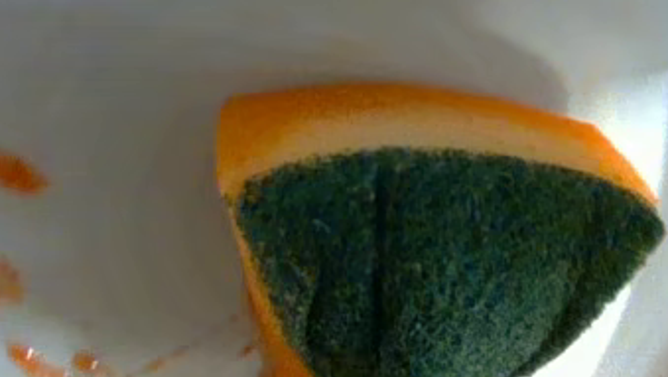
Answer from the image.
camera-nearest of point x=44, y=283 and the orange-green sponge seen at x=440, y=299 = the orange-green sponge seen at x=440, y=299
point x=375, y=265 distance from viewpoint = 7.4 cm
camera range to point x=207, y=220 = 9.6 cm
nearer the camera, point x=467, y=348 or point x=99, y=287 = point x=467, y=348
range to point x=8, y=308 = 9.6 cm
